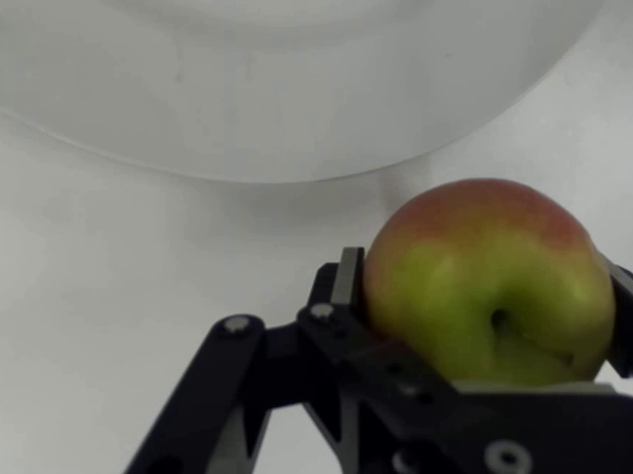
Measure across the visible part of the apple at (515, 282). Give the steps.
Real size ≈ 6.2 cm
Opposite edges: (363, 272), (612, 289)
Size in the image = sqrt((612 - 363)^2 + (289 - 272)^2) = 250 px
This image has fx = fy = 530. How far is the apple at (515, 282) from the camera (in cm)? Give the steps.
Depth = focal length * real size / size in the image = 530 * 6.2 / 250 = 13.1 cm
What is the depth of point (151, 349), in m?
0.193
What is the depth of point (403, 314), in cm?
12.6
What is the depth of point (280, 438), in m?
0.213
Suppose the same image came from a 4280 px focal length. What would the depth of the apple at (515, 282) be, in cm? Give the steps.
Depth = focal length * real size / size in the image = 4280 * 6.2 / 250 = 106.1 cm
